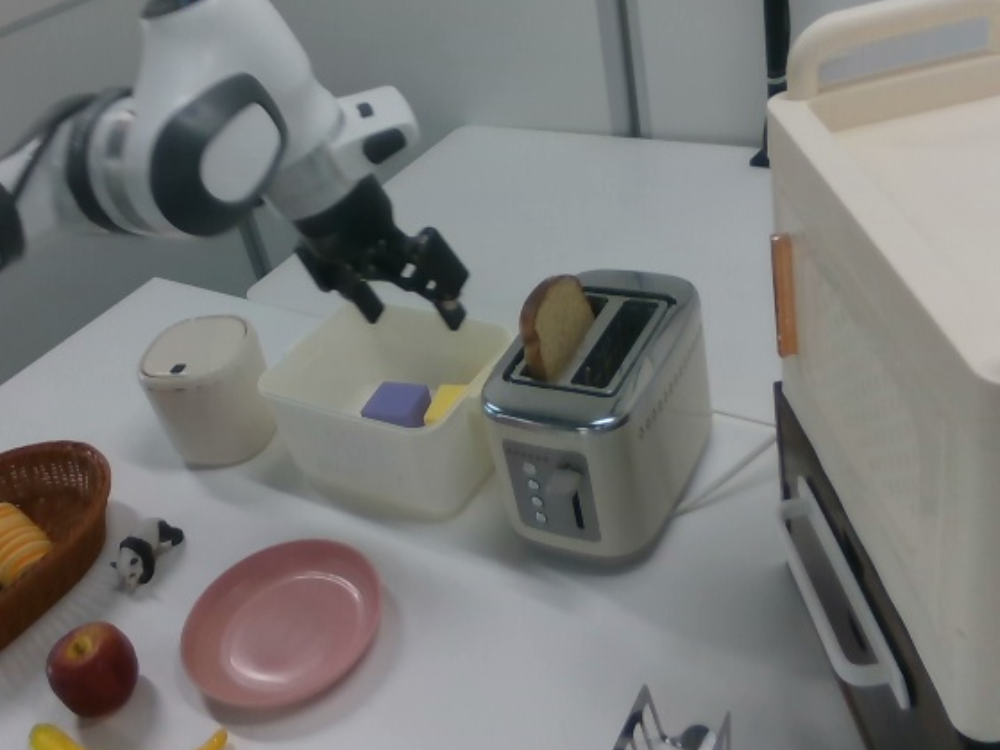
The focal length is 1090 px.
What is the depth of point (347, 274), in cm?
90.5
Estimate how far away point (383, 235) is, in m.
0.85
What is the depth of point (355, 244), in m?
0.84
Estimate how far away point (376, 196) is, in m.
0.84
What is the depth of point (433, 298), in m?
0.88
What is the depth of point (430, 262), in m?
0.84
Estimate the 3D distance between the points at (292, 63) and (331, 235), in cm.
14.1
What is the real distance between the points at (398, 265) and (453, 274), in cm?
4.6
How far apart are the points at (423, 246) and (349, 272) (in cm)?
8.3
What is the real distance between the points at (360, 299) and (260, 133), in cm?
26.6
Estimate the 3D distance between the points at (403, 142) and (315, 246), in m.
0.11
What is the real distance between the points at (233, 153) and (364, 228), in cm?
15.9
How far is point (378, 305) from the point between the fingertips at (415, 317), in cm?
4.4
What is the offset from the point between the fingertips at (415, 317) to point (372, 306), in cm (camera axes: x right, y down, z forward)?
-3.8, -1.0, 1.9
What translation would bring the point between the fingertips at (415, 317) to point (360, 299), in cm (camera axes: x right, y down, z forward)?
-4.9, -1.6, 0.5
